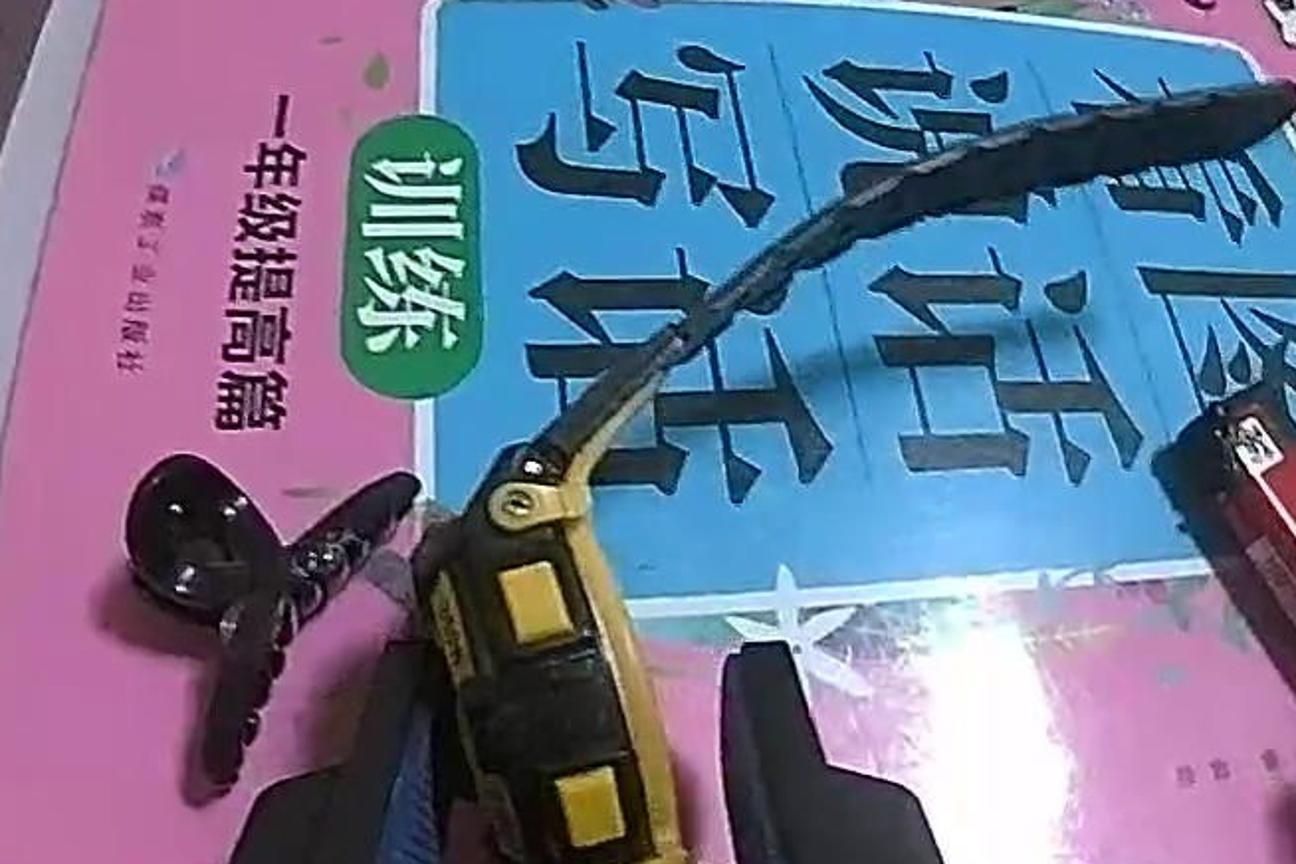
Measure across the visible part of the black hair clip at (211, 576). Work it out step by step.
True span ≈ 2.3 cm
Edge pixels: (125, 520), (296, 632)
Apparent span = sqrt((296 - 125)^2 + (632 - 520)^2) = 204 px
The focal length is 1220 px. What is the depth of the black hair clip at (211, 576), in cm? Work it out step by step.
Distance = focal length * true span / apparent span = 1220 * 2.3 / 204 = 13.8 cm
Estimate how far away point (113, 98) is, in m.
0.185
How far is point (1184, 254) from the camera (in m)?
0.190
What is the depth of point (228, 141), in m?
0.183
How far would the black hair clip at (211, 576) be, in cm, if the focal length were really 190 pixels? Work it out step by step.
Distance = focal length * true span / apparent span = 190 * 2.3 / 204 = 2.1 cm
